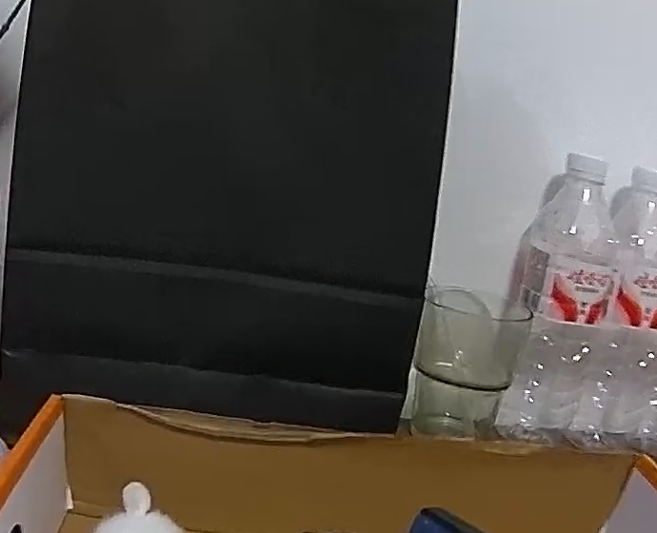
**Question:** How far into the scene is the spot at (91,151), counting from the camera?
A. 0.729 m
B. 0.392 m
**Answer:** B.

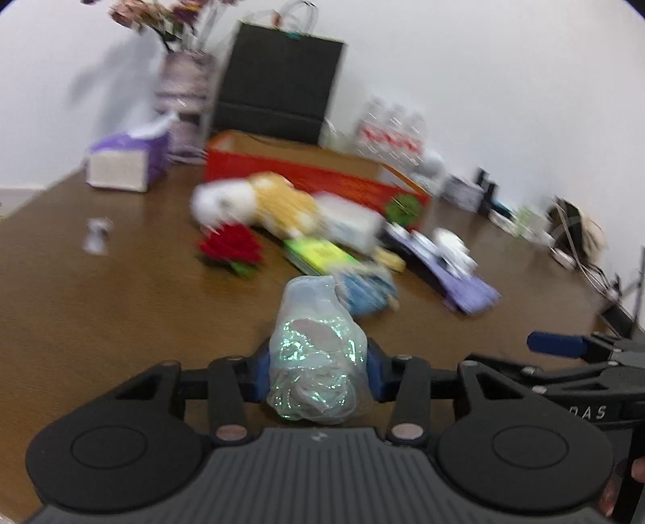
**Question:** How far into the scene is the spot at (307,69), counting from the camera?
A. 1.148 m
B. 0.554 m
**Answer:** B.

